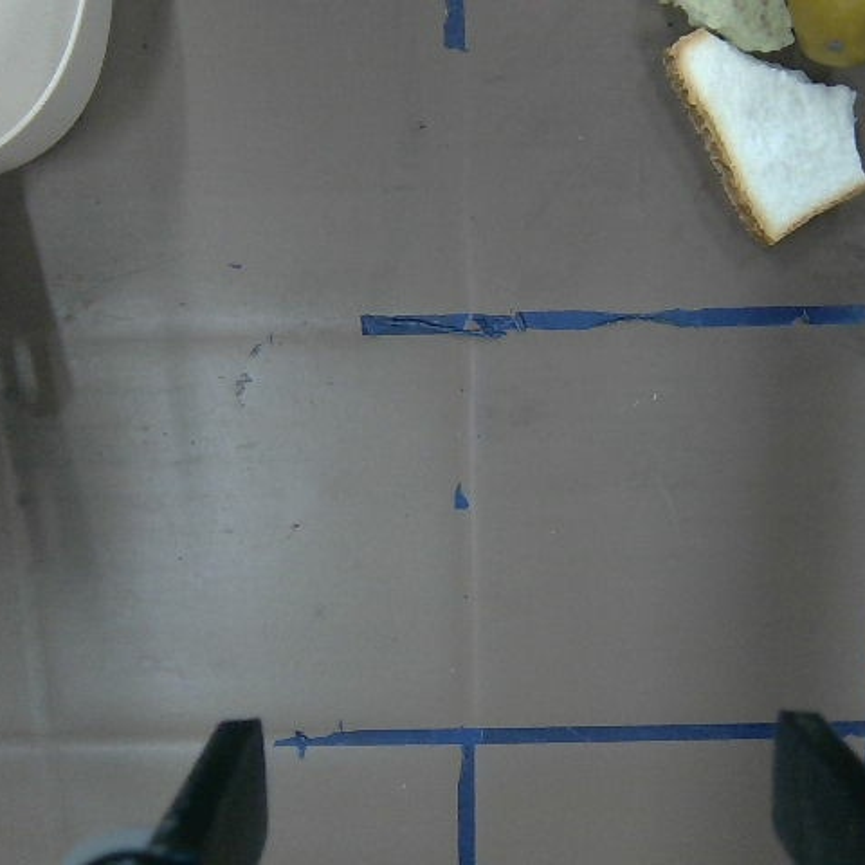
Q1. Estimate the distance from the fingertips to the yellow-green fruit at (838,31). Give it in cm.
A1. 35.2 cm

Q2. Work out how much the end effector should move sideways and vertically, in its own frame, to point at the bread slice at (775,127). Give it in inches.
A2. right: 5.7 in, then up: 7.0 in

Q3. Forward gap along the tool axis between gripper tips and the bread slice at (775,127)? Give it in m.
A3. 0.268 m

